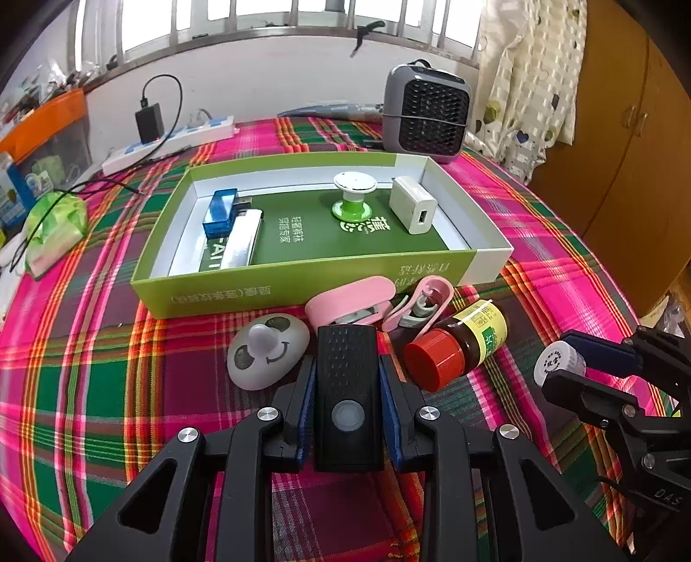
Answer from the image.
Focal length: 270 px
1. What's the camera depth reading for the white USB charger cube at pixel (413,205), in centimeters?
Approx. 18.7 centimetres
2. I want to know how far the round grey button at pixel (348,416) is from the camera. Measure in centimeters.
Approx. 9.7 centimetres
3. How far off is the yellow-green label at pixel (485,328) from whoever took this picture, in centimeters?
Approx. 11.9 centimetres
4. In the actual world, the yellow-green label at pixel (485,328) is how far from the grey small fan heater at pixel (426,115), in centimeters?
Approx. 27.6 centimetres
5. Which one's nearer, the grey small fan heater at pixel (426,115) or the spot at pixel (293,303)?
The spot at pixel (293,303)
